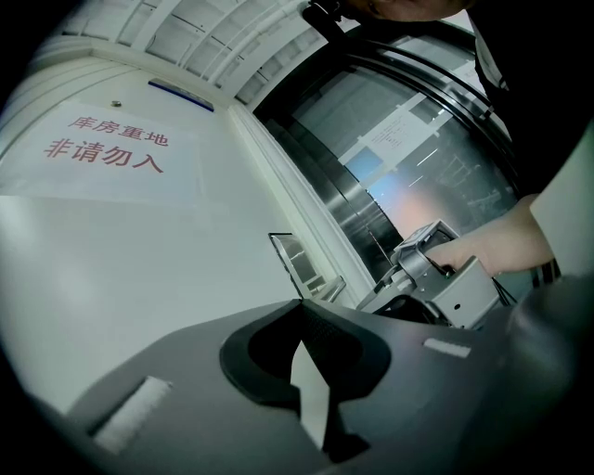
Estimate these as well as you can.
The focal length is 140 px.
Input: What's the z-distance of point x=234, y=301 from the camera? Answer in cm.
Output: It's about 13.1 cm away.
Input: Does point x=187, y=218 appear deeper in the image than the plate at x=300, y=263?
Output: No
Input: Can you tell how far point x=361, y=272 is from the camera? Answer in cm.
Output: Point x=361, y=272 sits about 32.2 cm away.
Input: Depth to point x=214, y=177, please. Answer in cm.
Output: The depth is 21.9 cm.
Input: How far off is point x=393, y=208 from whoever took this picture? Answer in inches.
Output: It's about 22.3 in away.
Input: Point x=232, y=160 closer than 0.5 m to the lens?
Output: Yes
